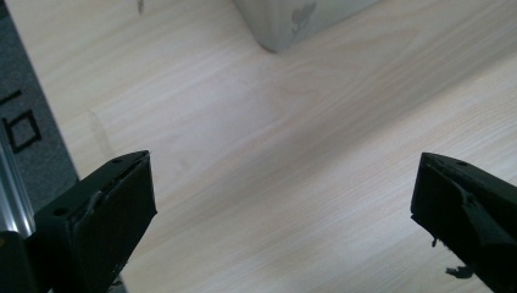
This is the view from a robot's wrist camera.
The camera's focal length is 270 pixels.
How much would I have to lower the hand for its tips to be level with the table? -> 95 millimeters
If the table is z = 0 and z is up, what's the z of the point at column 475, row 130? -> 0 millimeters
